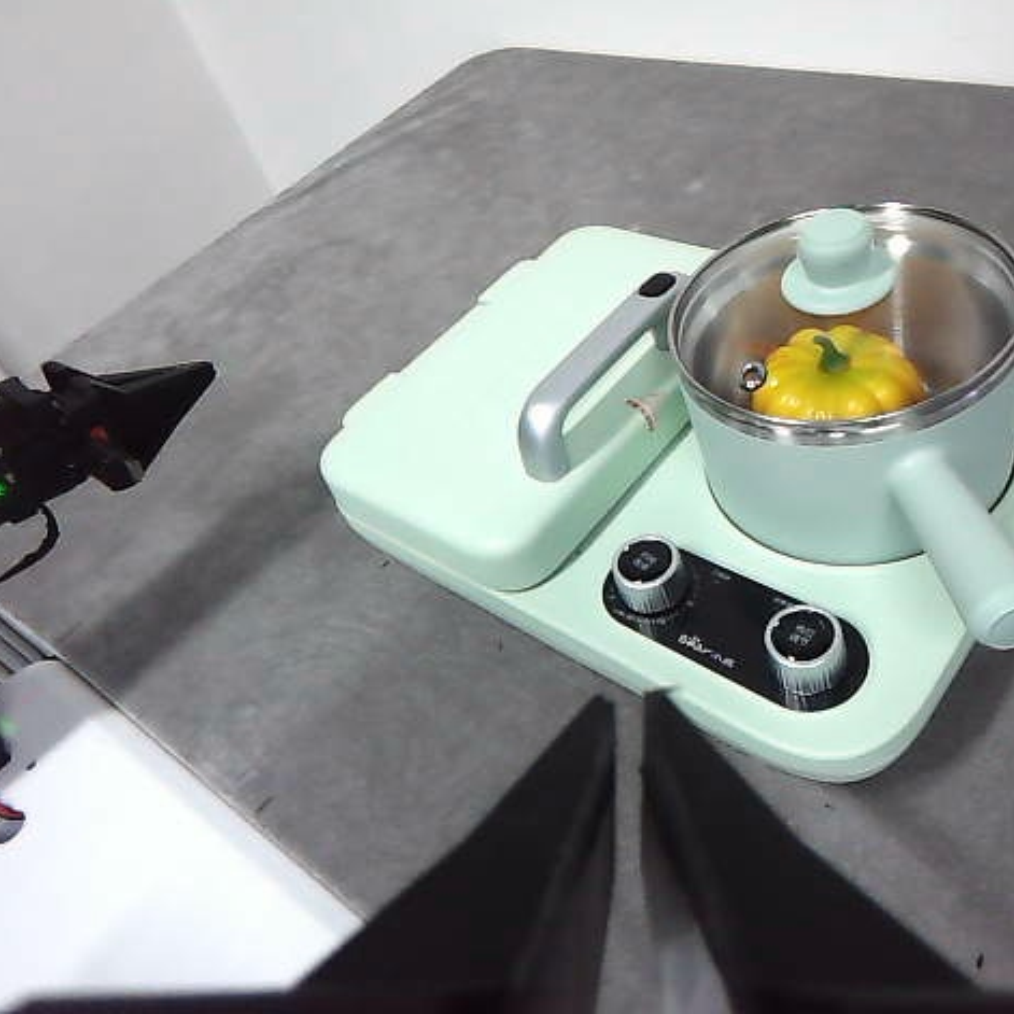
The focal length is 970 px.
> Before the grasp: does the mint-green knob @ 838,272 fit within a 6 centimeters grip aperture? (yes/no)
yes
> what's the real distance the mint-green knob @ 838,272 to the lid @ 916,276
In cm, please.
6.4 centimeters
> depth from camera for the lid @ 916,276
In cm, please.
45.6 centimeters
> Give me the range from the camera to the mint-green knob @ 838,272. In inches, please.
16.3 inches
